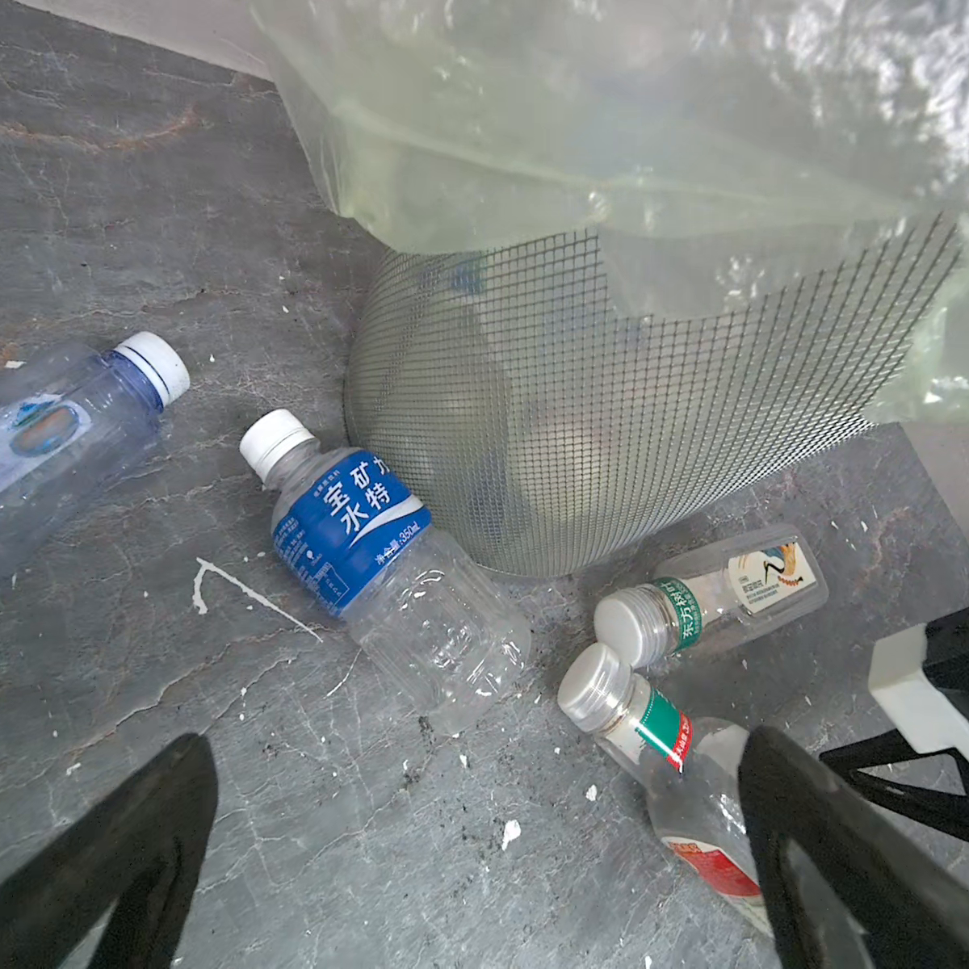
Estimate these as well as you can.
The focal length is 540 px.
The blue-labelled bottle at column 388, row 570 lies at a distance from the white cap at column 145, row 348 of about 5.8 inches.
A grasp on the blue-labelled bottle at column 388, row 570 requires a jaw opening of about 2.3 inches.
In this image, the depth of the blue-labelled bottle at column 388, row 570 is roughly 9.3 inches.
Seen from the camera, the white cap at column 145, row 348 lies at a depth of 9.9 inches.
At full length, the blue-labelled bottle at column 388, row 570 measures close to 6.3 inches.
